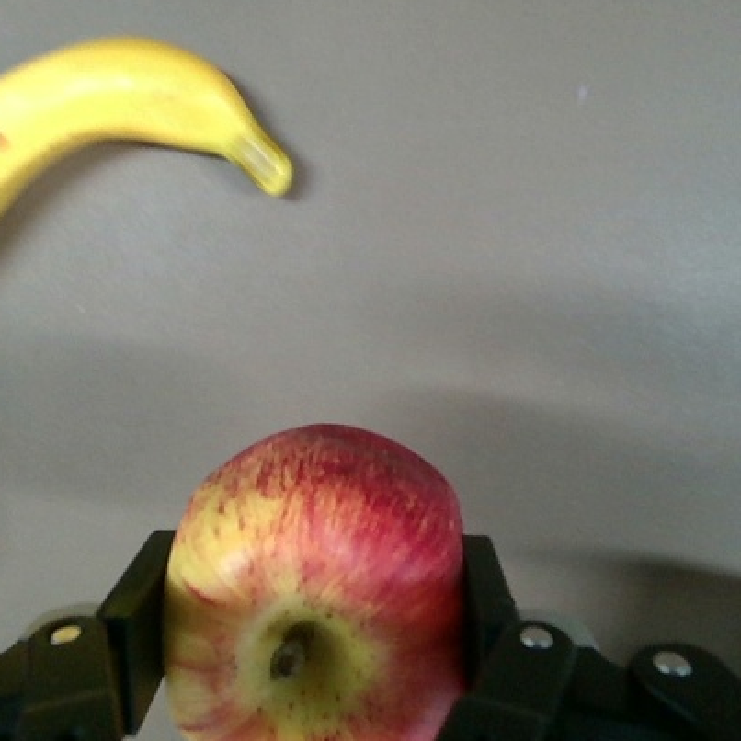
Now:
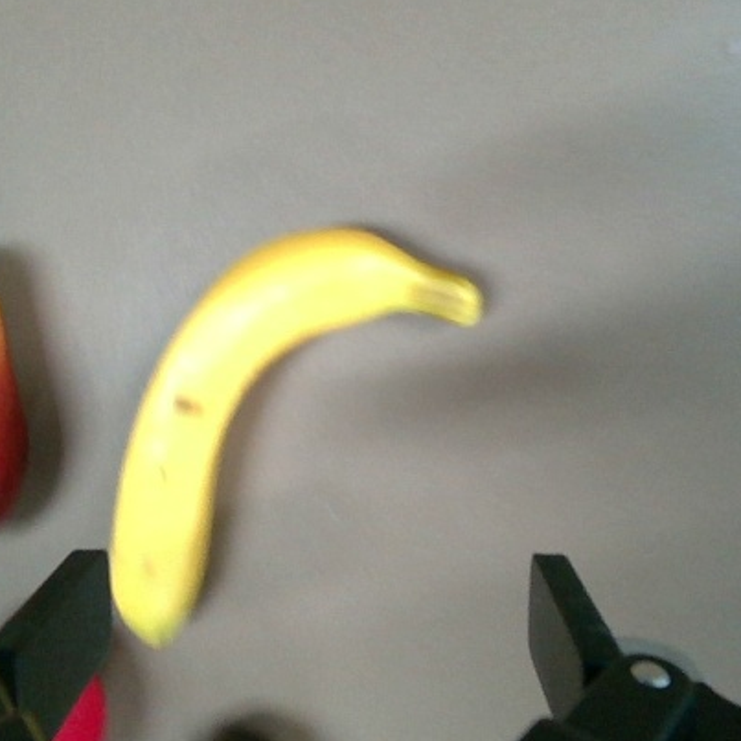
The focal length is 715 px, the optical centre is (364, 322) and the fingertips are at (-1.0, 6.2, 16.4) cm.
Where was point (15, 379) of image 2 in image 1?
out of view
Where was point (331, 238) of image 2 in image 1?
[190, 61]
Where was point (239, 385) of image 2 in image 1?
[50, 141]
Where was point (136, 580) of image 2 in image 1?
out of view
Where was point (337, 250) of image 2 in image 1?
[189, 73]
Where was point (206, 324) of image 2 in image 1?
[45, 74]
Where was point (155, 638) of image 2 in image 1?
out of view
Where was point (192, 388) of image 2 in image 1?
[5, 123]
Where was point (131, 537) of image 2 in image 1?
out of view
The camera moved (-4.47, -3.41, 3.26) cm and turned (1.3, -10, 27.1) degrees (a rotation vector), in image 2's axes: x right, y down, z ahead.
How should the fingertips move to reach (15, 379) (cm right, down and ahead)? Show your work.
In image 1: out of view, so can't triangulate
Depth by eye: about 28.8 cm
Right of the camera = (x - centre x) * depth / focal length = (15 - 364) * 28.8 / 715 = -14.1 cm
Down from the camera = (y - centre y) * depth / focal length = (379 - 322) * 28.8 / 715 = 2.3 cm
Offset = (right, down, depth) - fingertips = (-14.1, 2.3, 28.8) - (-1.0, 6.2, 16.4) = (-13.1, -3.9, 12.4) cm
Would the fingertips close on that exact spot? no
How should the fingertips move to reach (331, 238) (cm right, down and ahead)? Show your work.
In image 1: (190, 61)
Lens distortion: small
Corrected for the turn = (190, 61) rotated by (-1.3, 10, -27.1) degrees = (224, 163)
Shift in x = 224 - 331 = -107 px
Pixels from centre = 224 - 364 = -140 px
Depth = (focal length * move right - pixels from centre * move ahead) / shift = (715 * (-4.47) - (-140) * 3.26) / (-107) = (-3196.05 - (-456.4)) / (-107) = -2739.65 / (-107) = 25.6 cm
Right of the camera = (x - centre x) * depth / focal length = (331 - 364) * 25.6 / 715 = -1.2 cm
Down from the camera = (y - centre y) * depth / focal length = (238 - 322) * 25.6 / 715 = -3.0 cm
Offset = (right, down, depth) - fingertips = (-1.2, -3.0, 25.6) - (-1.0, 6.2, 16.4) = (-0.2, -9.2, 9.2) cm
Would the fingertips close on that exact spot? no
